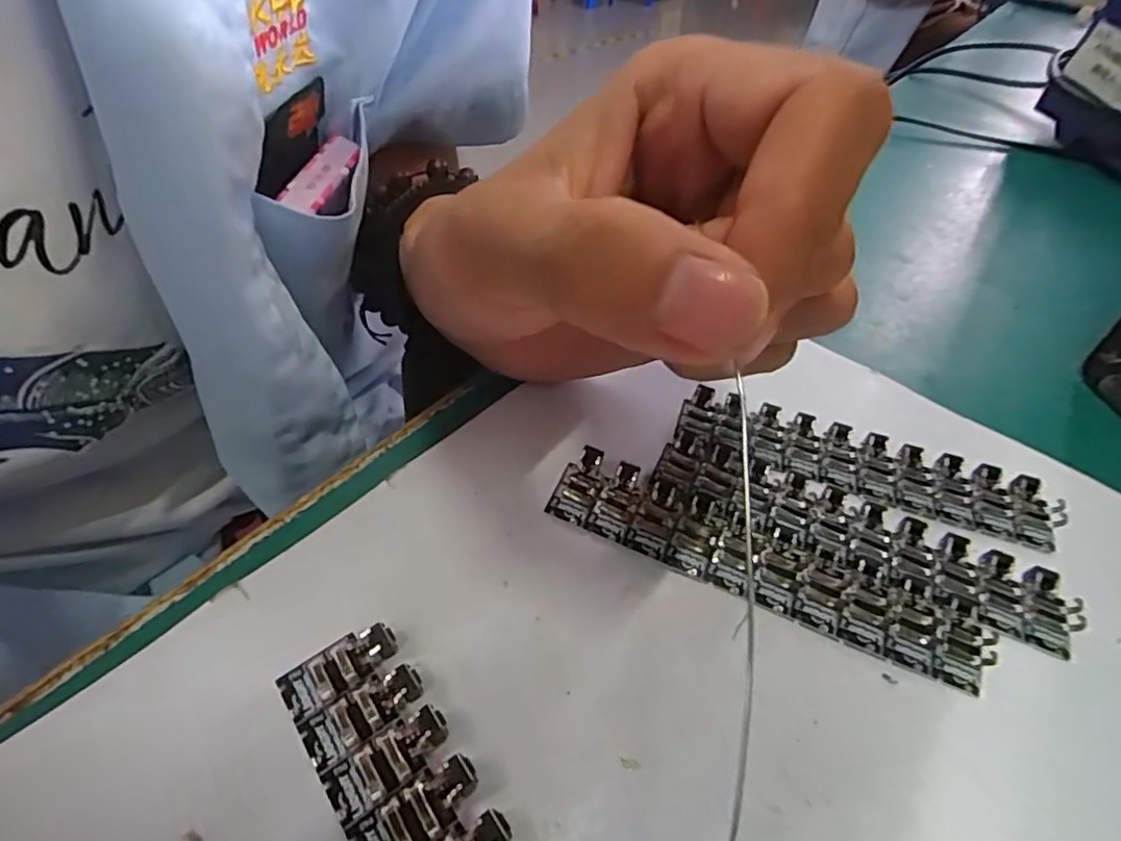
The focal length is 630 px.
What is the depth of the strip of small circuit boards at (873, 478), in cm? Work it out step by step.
Edge pixels: (681, 414), (1067, 522)
Real size ≈ 12.2 cm
Apparent size = sqrt((1067 - 681)^2 + (522 - 414)^2) = 401 px
Depth = focal length * real size / apparent size = 630 * 12.2 / 401 = 19.2 cm
